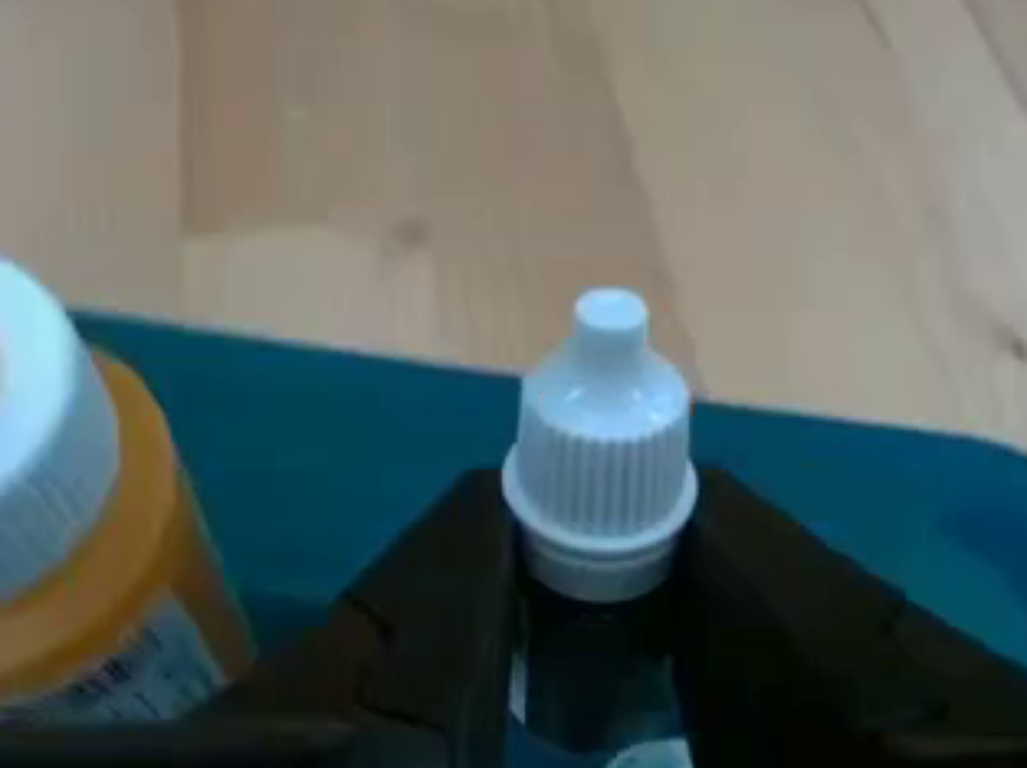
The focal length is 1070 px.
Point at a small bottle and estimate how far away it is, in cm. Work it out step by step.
Position in the image: (605, 444)
Opposite edges: (520, 520), (684, 520)
Size in the image = 684 - 520 = 164 px
Physical size: about 1.4 cm
Distance = focal length * physical size / size in the image = 1070 * 1.4 / 164 = 9.1 cm
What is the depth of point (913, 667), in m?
0.066
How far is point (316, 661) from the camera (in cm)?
6.5
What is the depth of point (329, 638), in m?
0.069
